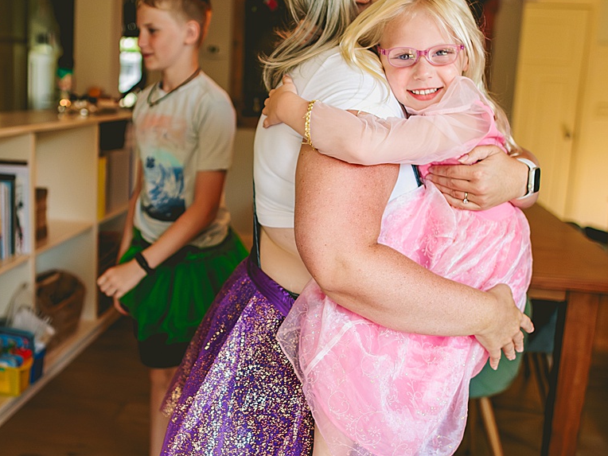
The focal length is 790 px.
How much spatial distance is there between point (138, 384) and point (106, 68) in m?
1.86

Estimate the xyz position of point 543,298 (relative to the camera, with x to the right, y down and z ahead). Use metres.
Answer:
(0.71, 0.21, 2.46)

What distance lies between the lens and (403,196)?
1.10 metres

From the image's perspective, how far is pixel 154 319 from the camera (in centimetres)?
211

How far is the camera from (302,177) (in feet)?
3.34

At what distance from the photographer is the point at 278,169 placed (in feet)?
3.76

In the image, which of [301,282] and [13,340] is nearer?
[301,282]

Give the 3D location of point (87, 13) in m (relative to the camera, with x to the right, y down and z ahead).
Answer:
(-1.17, -1.16, 4.17)

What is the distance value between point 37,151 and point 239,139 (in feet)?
7.76

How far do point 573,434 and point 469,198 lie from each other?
1685 millimetres

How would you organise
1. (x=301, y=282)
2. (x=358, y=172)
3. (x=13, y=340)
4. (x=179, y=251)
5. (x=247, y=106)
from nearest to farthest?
(x=358, y=172) → (x=301, y=282) → (x=179, y=251) → (x=13, y=340) → (x=247, y=106)

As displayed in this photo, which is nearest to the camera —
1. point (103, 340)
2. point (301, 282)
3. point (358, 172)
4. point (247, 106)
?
point (358, 172)

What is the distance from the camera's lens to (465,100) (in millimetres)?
1084

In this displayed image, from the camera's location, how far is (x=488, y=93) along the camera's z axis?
4.17ft

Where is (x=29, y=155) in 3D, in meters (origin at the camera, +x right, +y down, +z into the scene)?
(-1.05, -0.28, 2.92)

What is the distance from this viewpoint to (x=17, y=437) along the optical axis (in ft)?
8.69

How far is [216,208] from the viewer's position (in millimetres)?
2082

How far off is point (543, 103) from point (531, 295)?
545cm

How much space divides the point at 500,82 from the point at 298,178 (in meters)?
4.96

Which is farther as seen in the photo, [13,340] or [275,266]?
[13,340]

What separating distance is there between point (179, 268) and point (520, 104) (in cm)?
592

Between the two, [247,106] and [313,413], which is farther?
[247,106]

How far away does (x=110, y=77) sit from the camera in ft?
14.0
